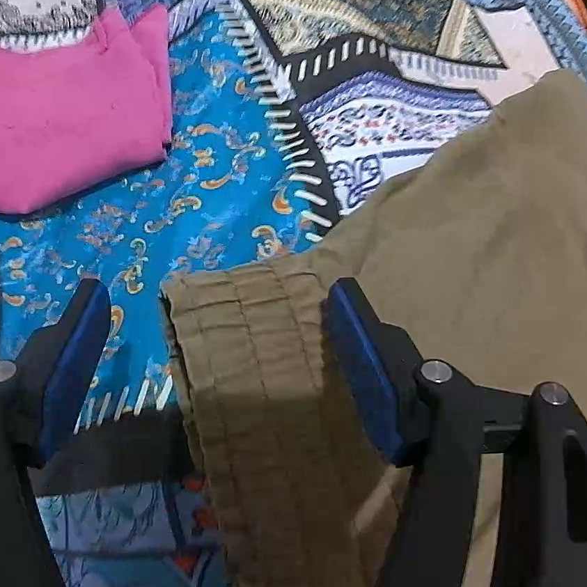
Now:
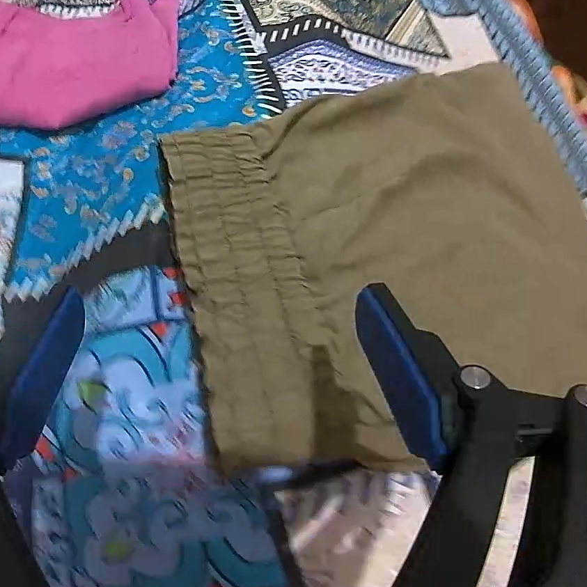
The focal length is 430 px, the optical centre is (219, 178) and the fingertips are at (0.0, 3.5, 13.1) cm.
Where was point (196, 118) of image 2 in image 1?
[206, 217]
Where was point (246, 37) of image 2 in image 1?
[263, 73]
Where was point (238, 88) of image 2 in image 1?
[261, 157]
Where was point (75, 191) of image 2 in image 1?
[54, 314]
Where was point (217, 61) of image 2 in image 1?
[227, 112]
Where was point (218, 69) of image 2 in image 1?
[230, 125]
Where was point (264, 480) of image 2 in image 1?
out of view
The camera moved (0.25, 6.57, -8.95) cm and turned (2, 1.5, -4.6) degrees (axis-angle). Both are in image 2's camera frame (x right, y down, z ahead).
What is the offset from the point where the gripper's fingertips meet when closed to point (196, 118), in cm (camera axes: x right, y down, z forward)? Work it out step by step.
Same point in image 1: (206, 217)
Lens distortion: small
Without the rotation = (206, 217) rotated by (-2, -1.5, 4.6) degrees = (191, 231)
Disparity in y = 231 − 118 = 113 px
Pixels from centre = 231 − 178 = 53 px
Depth = (focal length × move down − pixels from centre × move ahead) / disparity = (430 × 6.57 − 53 × (-8.95)) / 113 = (2825.1 − (-474.35)) / 113 = 3299.45 / 113 = 29.2 cm
Right of the camera = (x − centre x) × depth / focal length = (196 − 219) × 29.2 / 430 = -1.6 cm
Down from the camera = (y − centre y) × depth / focal length = (118 − 178) × 29.2 / 430 = -4.1 cm
Offset = (right, down, depth) − fingertips = (-1.6, -4.1, 29.2) − (0.0, 3.5, 13.1) = (-1.6, -7.6, 16.1) cm
Between the fingers? no
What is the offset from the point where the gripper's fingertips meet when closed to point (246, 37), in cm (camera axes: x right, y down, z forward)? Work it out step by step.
Same point in image 1: (263, 73)
Lens distortion: too large to triangulate
Estimated depth ≈ 34.8 cm
Right of the camera ≈ 2.2 cm
Down from the camera ≈ -11.9 cm
Offset = (right, down, depth) − fingertips = (2.2, -11.9, 34.8) − (0.0, 3.5, 13.1) = (2.2, -15.4, 21.7) cm
Between the fingers? no
